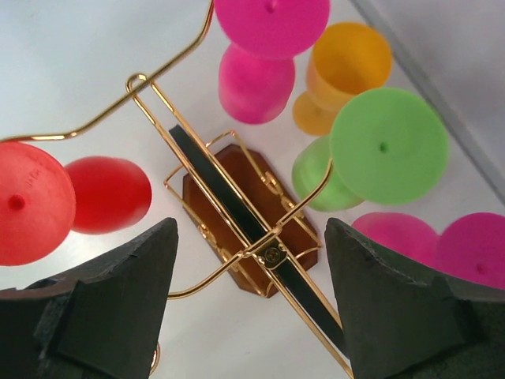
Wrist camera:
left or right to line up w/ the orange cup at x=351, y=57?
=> right
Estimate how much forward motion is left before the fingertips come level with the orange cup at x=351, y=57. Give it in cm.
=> 24.0 centimetres
